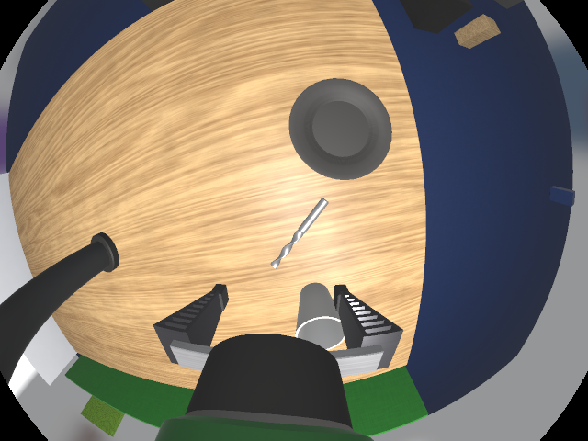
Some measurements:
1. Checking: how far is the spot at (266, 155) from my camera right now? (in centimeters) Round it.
29 cm
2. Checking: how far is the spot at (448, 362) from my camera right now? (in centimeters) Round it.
147 cm
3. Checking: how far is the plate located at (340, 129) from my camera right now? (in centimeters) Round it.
27 cm
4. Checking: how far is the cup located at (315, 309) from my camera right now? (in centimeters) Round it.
26 cm
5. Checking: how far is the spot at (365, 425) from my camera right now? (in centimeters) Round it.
31 cm
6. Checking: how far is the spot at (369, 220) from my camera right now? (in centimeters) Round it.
31 cm
